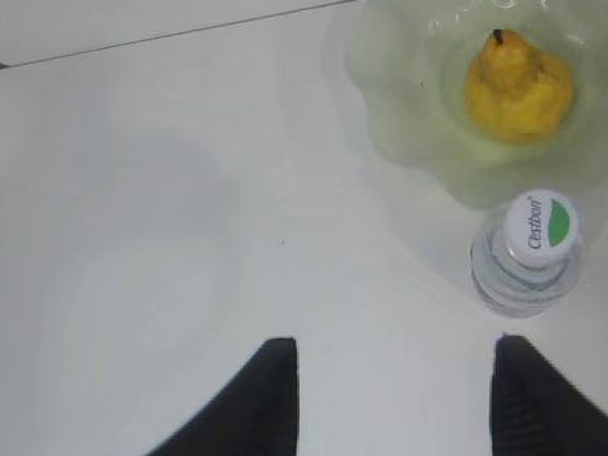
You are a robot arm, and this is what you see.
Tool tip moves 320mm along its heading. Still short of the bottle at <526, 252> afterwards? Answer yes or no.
no
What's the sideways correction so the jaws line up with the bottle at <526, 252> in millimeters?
60mm to the right
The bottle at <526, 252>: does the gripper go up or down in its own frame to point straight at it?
down
